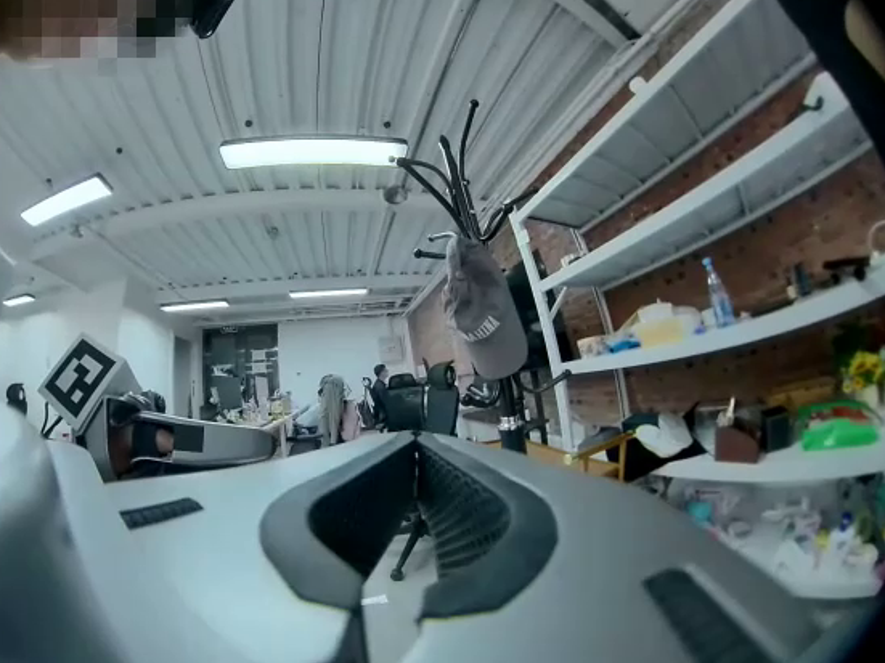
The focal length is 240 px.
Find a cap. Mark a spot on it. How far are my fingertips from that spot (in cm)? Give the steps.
Where the fingertips would meet: at (401, 434), depth ≈ 10.7 cm
Cap: at (482, 315), depth ≈ 40.1 cm
Forward = object depth − fingertip depth = 40.1 − 10.7 = 29.4 cm
Right of the fingertips ≈ 12.0 cm
Down from the fingertips ≈ -6.2 cm
Total distance = √(forward² + right² + down²) = √(29.4² + 12.0² + (-6.2)²) = 32.4 cm
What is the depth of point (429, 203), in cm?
231.3
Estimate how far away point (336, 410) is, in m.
2.195
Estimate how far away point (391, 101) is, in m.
1.331
